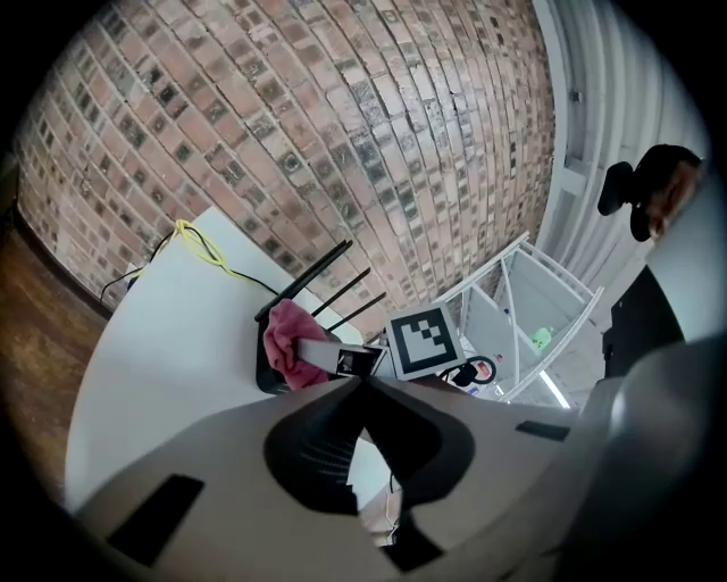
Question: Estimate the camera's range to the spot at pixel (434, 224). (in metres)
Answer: 0.635 m

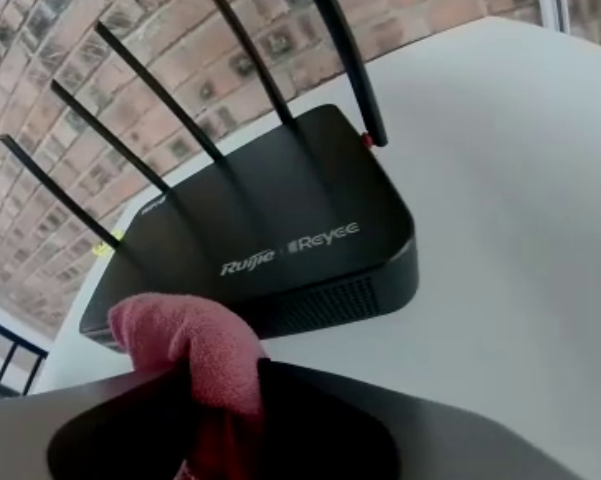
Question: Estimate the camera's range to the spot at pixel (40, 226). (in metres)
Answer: 0.510 m

